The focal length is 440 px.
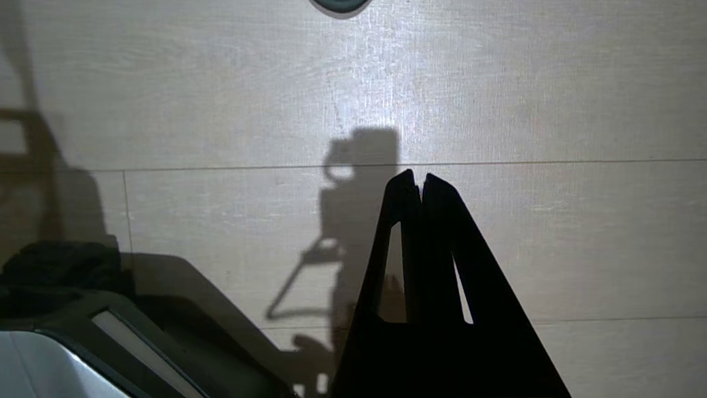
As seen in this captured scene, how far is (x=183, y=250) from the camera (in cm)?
53.9

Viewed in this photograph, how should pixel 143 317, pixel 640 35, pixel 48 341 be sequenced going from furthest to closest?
pixel 640 35
pixel 143 317
pixel 48 341

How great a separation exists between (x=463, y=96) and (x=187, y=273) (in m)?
0.387

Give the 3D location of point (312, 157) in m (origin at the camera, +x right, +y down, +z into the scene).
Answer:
(-0.046, -0.048, 0.516)

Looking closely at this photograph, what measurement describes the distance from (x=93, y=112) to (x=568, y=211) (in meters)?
0.563

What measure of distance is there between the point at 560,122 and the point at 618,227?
0.149m

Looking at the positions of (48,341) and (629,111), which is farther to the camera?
(629,111)

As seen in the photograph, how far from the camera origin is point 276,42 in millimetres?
499

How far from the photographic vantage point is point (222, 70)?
19.94 inches

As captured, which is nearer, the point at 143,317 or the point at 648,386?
the point at 143,317

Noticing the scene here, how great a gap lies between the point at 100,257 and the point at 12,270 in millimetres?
77

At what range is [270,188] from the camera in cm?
52.3

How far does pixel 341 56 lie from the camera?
497 mm

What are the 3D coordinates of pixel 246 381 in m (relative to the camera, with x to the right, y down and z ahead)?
(-0.112, 0.194, 0.474)

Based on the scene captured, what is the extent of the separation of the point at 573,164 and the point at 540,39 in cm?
14.9

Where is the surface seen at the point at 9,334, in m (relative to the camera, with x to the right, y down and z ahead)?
(-0.218, 0.086, 0.294)

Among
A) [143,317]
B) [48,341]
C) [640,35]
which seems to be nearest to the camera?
[48,341]

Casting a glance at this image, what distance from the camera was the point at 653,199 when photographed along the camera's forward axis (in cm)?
50.1

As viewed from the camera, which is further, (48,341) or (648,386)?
(648,386)

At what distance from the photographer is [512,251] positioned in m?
0.520

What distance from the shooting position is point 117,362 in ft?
1.014

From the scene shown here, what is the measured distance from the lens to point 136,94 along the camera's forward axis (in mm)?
515

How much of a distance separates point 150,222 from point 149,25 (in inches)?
8.76
